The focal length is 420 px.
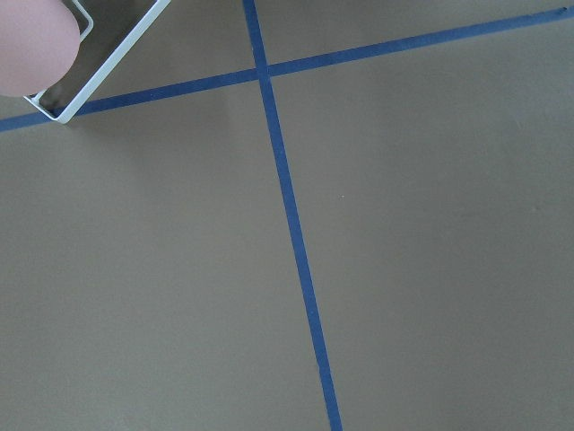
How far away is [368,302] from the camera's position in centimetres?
35.6

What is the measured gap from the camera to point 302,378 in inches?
14.00

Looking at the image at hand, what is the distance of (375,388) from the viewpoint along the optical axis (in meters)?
0.358

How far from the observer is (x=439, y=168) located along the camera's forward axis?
0.356 metres

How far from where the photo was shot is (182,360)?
0.352 meters

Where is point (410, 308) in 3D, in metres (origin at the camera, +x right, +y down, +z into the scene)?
(0.105, 0.077, 0.358)

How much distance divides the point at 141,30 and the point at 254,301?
242mm

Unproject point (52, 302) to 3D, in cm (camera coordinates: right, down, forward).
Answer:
(-19.6, 7.0, 34.7)

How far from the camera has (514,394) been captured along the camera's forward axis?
36.2cm

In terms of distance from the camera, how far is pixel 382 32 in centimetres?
35.2

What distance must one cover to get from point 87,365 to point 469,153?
37.0 centimetres

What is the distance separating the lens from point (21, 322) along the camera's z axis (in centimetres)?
34.7

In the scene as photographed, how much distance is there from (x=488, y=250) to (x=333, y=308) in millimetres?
143

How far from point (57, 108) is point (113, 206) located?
9.2 centimetres

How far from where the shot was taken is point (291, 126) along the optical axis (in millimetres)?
351

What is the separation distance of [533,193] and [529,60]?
11.4cm

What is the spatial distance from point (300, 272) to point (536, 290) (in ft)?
0.677

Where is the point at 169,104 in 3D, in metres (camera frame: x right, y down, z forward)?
(-0.098, -0.094, 0.347)
